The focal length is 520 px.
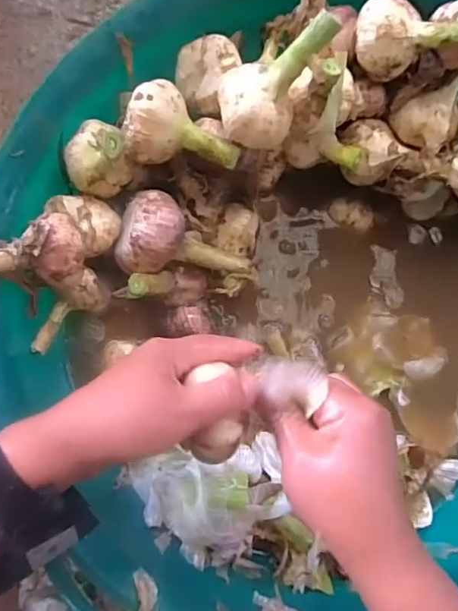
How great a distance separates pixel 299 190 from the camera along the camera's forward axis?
52.6cm

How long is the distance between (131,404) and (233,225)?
9.88 inches

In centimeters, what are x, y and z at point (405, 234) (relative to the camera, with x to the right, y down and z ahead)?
(16.9, -6.8, 53.9)

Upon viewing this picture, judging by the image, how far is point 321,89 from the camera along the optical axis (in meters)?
0.388

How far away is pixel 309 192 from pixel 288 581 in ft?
1.167

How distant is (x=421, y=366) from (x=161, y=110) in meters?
0.340

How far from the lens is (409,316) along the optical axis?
529 mm

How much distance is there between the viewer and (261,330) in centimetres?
49.9

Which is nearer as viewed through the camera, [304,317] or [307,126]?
[307,126]

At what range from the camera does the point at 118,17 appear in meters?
0.397

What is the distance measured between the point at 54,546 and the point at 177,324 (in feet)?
0.744

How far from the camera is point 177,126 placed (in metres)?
0.401

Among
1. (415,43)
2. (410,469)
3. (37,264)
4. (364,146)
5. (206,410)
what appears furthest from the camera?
(410,469)

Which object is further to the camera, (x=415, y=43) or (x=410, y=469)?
(x=410, y=469)

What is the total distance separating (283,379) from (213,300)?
205 mm

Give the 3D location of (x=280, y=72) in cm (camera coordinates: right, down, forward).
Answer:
(3.4, -16.5, 38.6)

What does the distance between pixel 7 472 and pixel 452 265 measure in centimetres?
45.7

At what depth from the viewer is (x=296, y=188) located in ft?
1.724

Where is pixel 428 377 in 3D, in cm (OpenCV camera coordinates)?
(18.8, 7.1, 52.7)

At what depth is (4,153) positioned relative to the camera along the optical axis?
1.232ft

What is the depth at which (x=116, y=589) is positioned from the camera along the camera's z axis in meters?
0.375

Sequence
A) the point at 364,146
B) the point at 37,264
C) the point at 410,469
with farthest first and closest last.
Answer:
the point at 410,469, the point at 364,146, the point at 37,264

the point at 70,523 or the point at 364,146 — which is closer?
the point at 70,523
